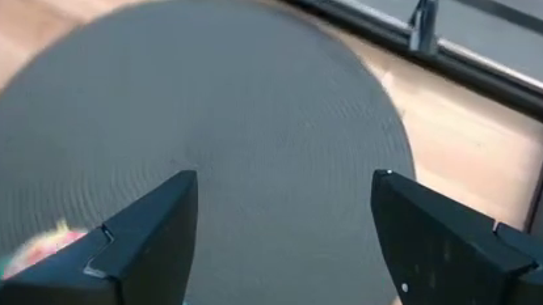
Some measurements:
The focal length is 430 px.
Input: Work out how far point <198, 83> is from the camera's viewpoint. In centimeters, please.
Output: Its depth is about 38.9 cm.
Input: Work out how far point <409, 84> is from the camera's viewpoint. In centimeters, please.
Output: Its depth is about 42.1 cm.
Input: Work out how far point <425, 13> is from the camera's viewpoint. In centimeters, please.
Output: Its depth is about 40.7 cm.
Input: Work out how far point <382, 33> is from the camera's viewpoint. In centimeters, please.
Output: Its depth is about 42.4 cm.
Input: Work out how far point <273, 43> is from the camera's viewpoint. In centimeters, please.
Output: Its depth is about 41.5 cm.
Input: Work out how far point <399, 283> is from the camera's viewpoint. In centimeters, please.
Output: Its depth is about 10.1 cm.
